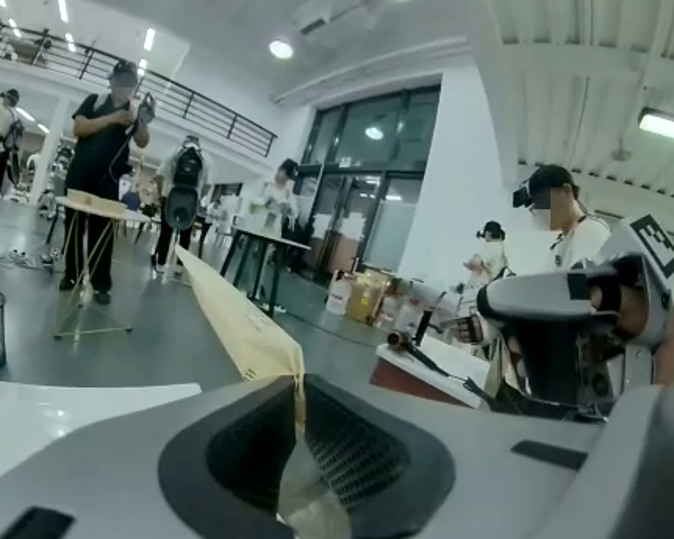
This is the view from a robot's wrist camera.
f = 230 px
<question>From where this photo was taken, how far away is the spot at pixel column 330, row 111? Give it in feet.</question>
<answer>18.7 feet</answer>
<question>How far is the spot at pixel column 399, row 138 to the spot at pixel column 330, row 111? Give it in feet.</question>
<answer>8.1 feet</answer>
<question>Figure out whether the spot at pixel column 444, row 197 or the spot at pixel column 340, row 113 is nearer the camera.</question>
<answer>the spot at pixel column 444, row 197</answer>
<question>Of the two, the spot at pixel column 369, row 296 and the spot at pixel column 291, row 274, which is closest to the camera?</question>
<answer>the spot at pixel column 369, row 296</answer>
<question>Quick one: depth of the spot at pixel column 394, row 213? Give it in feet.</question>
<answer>14.3 feet</answer>
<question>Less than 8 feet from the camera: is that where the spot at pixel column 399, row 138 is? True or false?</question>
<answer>false</answer>
